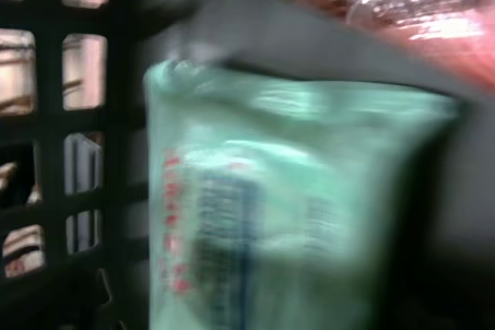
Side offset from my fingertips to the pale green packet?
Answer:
Right 0.011 m
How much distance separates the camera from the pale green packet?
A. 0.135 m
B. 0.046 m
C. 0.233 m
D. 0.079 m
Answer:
D
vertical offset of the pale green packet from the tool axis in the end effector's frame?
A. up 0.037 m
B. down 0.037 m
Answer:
A
